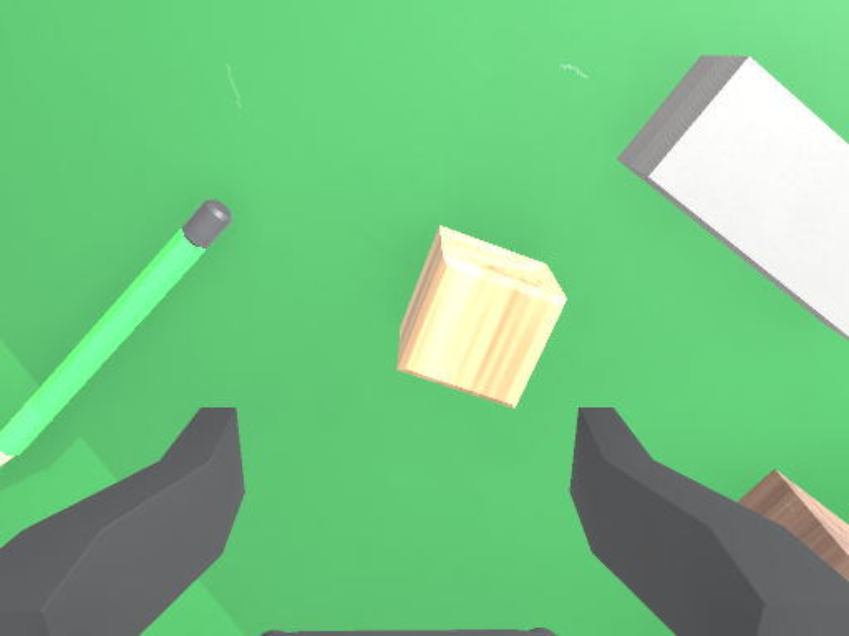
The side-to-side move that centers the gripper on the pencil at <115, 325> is 7cm left.
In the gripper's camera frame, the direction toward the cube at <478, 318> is up.
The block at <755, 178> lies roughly 9cm from the fingertips.
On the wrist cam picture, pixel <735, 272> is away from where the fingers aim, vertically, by 4cm up.
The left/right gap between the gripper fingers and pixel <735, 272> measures 8cm right.
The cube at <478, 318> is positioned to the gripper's right.
